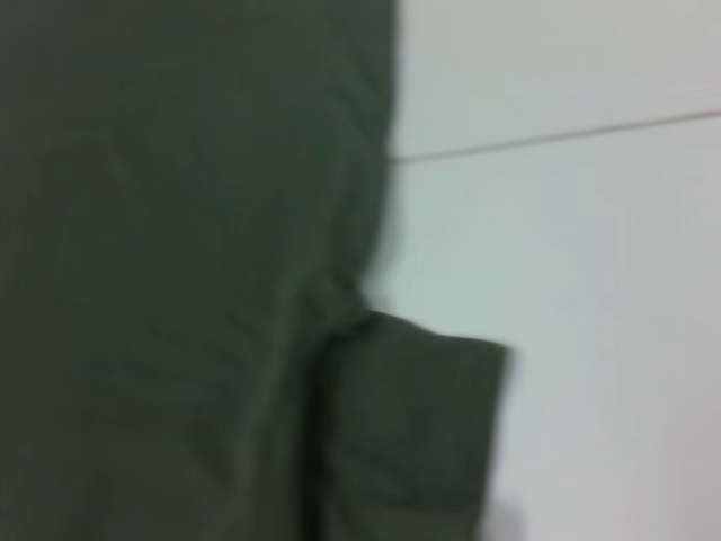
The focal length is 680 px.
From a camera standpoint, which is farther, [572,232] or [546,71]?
[546,71]

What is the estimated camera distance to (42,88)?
0.55m

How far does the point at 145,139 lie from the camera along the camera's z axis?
483mm

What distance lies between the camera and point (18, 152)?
514 mm

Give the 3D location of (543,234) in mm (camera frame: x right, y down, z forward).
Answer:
(93, -19, 360)

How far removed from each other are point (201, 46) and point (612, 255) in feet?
1.14

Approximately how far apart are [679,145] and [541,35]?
12.4cm

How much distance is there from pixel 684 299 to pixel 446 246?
11.9 cm

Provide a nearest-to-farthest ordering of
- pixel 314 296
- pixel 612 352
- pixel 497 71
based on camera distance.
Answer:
pixel 612 352
pixel 314 296
pixel 497 71

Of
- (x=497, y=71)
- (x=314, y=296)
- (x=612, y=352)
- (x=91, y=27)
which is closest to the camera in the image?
(x=612, y=352)

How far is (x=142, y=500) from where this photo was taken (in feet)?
1.08

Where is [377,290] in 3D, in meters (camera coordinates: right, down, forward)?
(0.006, 0.010, 0.365)

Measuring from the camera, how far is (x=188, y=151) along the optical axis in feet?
1.53

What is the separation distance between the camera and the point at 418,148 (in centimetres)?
41.4

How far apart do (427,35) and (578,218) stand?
186 mm

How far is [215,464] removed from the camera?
329 mm

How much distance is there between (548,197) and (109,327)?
0.26 meters

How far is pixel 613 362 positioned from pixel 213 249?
232 mm

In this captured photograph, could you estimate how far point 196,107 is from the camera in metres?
0.49

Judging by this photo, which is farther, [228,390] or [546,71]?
[546,71]

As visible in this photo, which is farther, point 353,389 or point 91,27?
point 91,27

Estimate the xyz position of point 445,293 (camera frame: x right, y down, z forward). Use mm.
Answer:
(41, 11, 355)

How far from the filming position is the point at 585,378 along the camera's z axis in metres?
0.31
